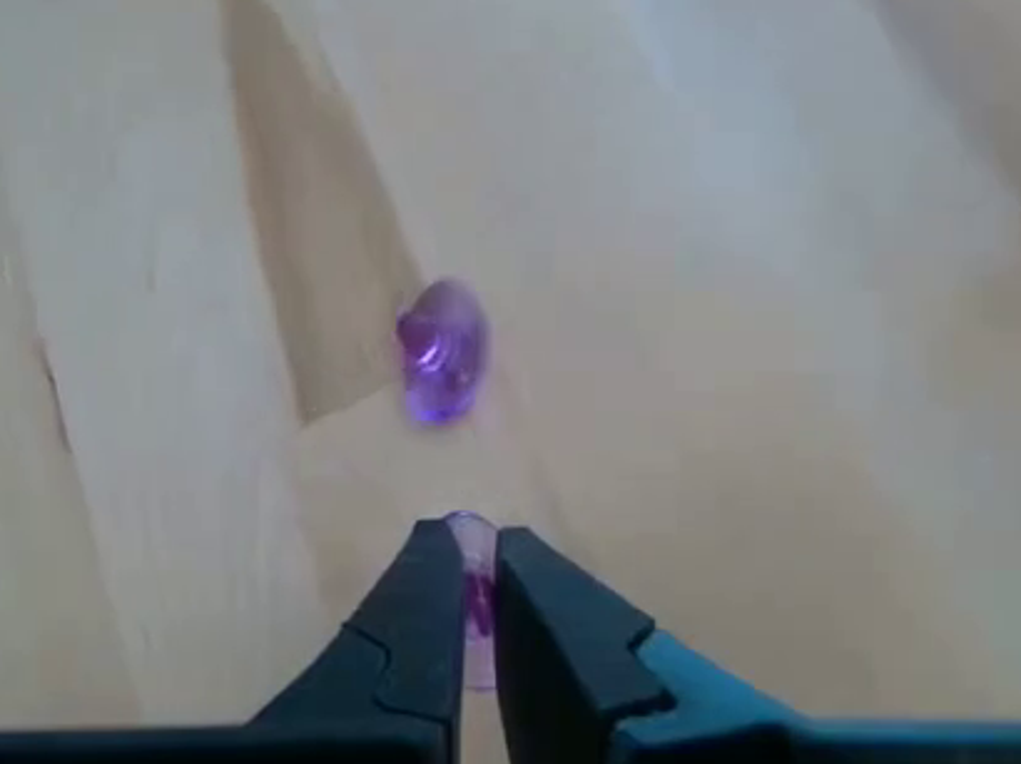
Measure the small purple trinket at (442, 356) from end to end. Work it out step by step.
Actual size ≈ 2.6 cm
Opposite edges: (442, 279), (442, 424)
Size in the image = 424 - 279 = 145 px
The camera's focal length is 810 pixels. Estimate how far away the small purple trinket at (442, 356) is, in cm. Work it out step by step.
Depth = focal length · actual size / size in the image = 810 · 2.6 / 145 = 14.5 cm
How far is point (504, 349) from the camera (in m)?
0.14
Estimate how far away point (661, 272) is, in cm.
13.0
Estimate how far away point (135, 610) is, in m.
0.16
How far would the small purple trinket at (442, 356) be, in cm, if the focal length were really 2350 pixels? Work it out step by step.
Depth = focal length · actual size / size in the image = 2350 · 2.6 / 145 = 42.1 cm
